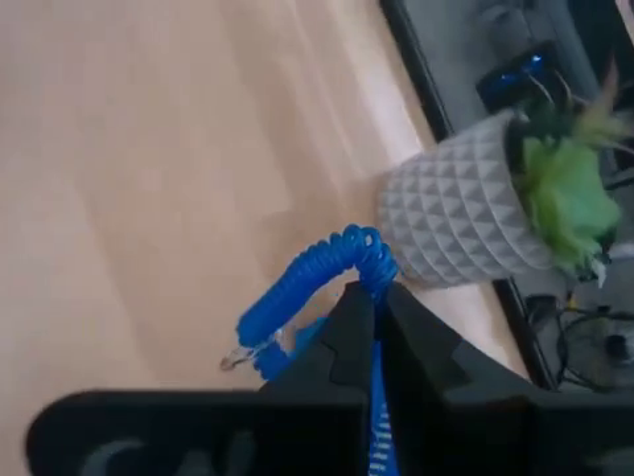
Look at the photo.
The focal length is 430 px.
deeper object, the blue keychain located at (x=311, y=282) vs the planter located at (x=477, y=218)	The planter
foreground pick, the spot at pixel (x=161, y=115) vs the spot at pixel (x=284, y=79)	The spot at pixel (x=161, y=115)
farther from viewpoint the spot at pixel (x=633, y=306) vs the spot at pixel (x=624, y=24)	The spot at pixel (x=633, y=306)
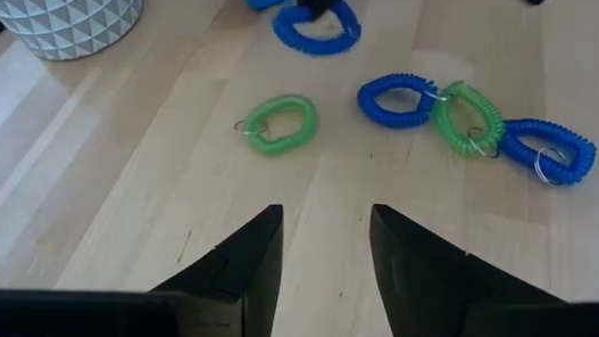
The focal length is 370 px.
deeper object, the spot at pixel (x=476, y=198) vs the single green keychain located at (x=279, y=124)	The single green keychain located at (x=279, y=124)
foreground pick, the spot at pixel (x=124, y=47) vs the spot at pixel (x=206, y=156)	The spot at pixel (x=206, y=156)
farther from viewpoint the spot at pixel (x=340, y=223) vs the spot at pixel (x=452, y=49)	The spot at pixel (x=452, y=49)
